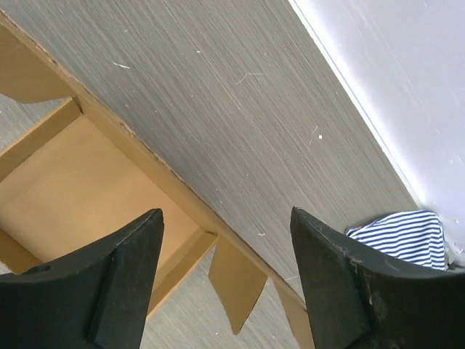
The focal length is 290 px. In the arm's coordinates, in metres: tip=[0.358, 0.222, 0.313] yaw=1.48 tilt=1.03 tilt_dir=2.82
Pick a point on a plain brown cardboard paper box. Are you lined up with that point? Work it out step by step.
Plain brown cardboard paper box: at (80, 176)
Where the gripper would land, going straight down: (158, 210)
Offset right in the picture ~ -0.109 m
Offset up in the picture ~ 0.047 m
Picture right, in the arm's axes = (cos(yaw), sin(yaw)) = (cos(1.48), sin(1.48)) = (0.091, 0.996)
Picture up, in the arm's axes = (-sin(yaw), cos(yaw)) = (-0.996, 0.091)
Move = offset right * picture right + offset up * picture up = -0.109 * (0.091, 0.996) + 0.047 * (-0.996, 0.091) = (-0.057, -0.104) m
Target = tip + move = (0.358, 0.222) + (-0.057, -0.104) = (0.301, 0.118) m
Length of the move = sqrt((-0.057)**2 + (-0.104)**2) = 0.119 m
Lined up (within 0.02 m)? 0.119 >= 0.02, so no
